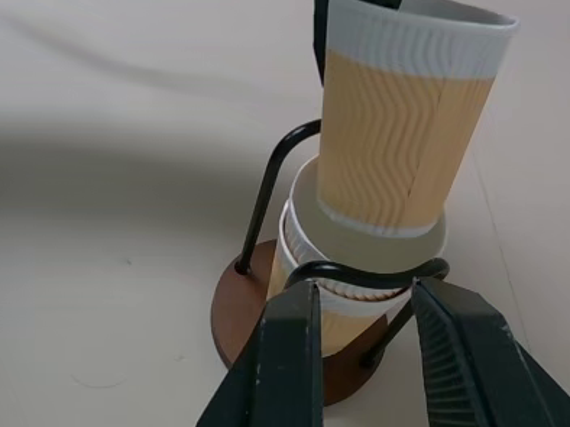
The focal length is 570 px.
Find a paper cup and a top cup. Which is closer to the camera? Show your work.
Paper cup: pixel (314, 236), depth ≈ 22.6 cm
Top cup: pixel (410, 71), depth ≈ 18.0 cm
Depths: 18.0 < 22.6
Closer: top cup
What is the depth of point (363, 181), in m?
0.21
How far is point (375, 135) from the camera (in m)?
0.20
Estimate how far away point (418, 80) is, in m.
0.18
